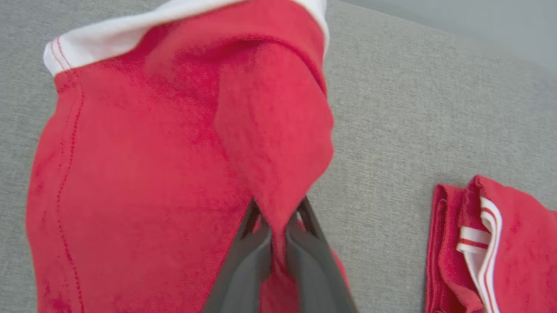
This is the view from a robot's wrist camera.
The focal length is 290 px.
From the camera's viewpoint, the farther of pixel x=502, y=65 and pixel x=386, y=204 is pixel x=502, y=65.
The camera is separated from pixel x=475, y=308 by 185 millimetres.
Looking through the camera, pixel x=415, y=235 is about 213 millimetres away.
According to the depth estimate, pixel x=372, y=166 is 221 millimetres from the camera.
